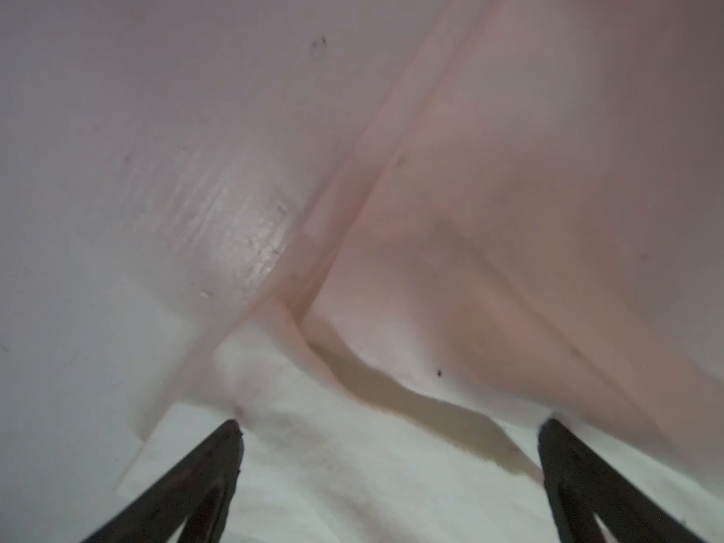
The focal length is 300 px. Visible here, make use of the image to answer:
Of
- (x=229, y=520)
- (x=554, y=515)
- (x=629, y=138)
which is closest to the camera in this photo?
(x=629, y=138)

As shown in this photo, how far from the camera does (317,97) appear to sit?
0.068m

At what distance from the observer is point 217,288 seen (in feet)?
0.306

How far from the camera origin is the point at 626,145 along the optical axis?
0.199 feet

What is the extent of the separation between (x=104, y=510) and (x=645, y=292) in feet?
0.761

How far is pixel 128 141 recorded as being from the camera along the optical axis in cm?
7.9

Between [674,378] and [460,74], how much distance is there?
0.100 metres

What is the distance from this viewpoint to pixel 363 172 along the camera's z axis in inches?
2.86

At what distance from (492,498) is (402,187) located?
11.1 cm

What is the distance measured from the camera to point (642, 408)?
86 mm

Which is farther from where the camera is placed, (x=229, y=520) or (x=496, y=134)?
(x=229, y=520)

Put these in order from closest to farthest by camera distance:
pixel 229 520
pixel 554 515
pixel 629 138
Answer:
pixel 629 138, pixel 554 515, pixel 229 520

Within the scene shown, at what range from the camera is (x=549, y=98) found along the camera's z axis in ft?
0.197

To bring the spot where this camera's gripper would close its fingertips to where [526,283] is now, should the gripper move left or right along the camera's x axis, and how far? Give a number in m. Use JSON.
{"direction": "right", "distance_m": 0.035}

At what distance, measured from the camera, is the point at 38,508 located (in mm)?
162

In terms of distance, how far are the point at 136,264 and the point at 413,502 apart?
0.120m

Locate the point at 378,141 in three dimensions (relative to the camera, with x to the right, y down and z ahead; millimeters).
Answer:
(4, -28, 69)

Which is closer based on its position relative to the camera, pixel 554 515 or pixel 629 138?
pixel 629 138

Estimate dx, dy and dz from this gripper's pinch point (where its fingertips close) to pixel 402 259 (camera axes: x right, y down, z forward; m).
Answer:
(0.003, -0.052, -0.015)

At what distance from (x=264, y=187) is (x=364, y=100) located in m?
0.031

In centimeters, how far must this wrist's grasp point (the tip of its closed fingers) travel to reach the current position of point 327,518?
5.2

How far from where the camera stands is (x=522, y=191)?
68 mm

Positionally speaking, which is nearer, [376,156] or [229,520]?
[376,156]

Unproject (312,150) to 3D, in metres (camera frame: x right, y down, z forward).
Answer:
(-0.011, -0.027, 0.073)

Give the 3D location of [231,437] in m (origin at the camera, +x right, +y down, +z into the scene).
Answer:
(-0.038, 0.045, 0.094)

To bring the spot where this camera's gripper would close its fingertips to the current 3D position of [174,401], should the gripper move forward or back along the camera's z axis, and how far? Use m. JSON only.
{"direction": "forward", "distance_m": 0.020}

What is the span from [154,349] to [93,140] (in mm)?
60
